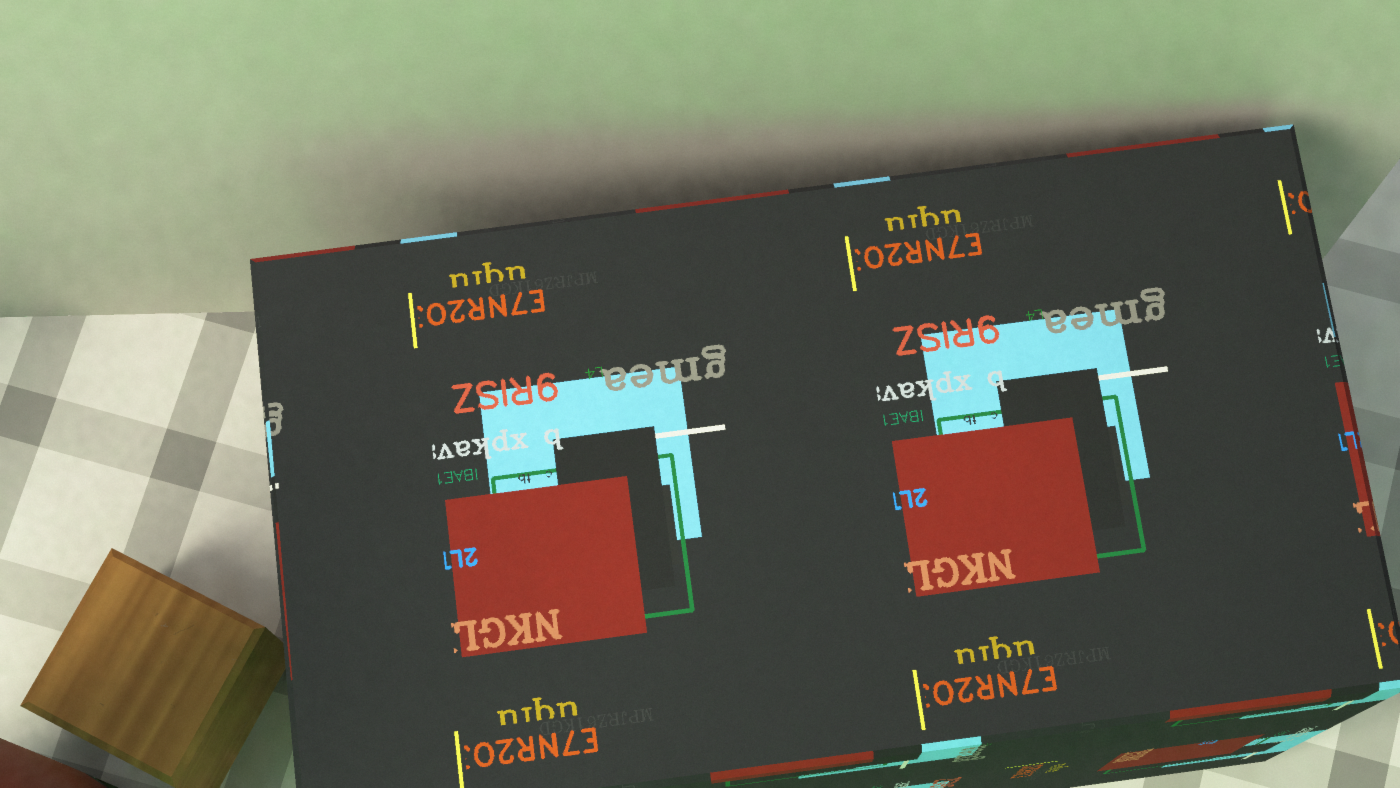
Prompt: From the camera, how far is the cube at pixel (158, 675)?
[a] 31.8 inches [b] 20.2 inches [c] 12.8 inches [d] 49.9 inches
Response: c

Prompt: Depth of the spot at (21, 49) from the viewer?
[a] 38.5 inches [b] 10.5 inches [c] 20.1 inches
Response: b

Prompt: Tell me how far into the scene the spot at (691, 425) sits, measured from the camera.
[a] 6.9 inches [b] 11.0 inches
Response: b

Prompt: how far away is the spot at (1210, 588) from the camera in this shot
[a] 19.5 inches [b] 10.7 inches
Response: b

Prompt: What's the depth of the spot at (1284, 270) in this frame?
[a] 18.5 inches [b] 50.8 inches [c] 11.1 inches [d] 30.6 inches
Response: c

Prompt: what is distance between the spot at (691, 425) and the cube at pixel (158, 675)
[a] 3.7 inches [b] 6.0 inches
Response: a

